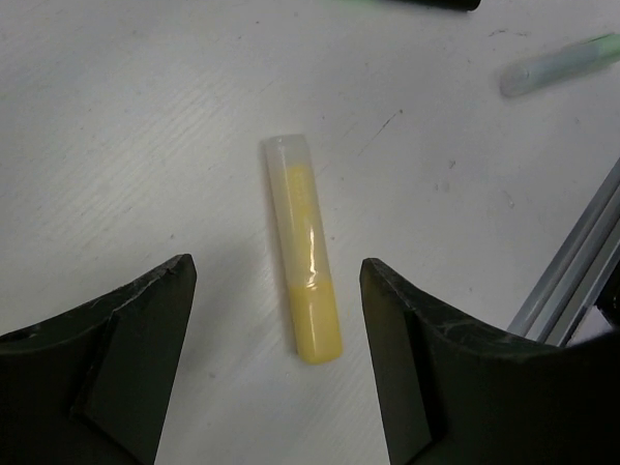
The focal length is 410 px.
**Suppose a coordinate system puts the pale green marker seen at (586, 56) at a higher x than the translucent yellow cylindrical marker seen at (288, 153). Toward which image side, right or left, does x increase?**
right

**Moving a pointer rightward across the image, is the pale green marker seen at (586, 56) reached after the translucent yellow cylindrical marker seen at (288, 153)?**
yes

